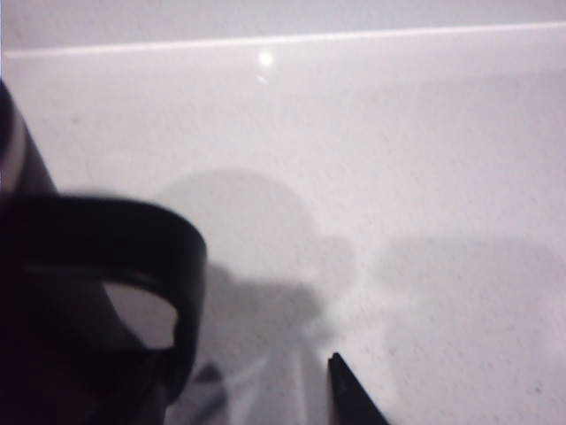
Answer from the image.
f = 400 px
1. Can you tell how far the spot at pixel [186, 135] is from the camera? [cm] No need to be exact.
25
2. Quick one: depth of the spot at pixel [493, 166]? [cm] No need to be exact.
25
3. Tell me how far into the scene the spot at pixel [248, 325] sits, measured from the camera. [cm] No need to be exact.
17
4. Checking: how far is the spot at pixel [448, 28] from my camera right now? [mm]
369
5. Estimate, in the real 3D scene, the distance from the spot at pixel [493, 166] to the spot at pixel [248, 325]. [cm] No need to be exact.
18
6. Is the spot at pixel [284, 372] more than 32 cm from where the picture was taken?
No
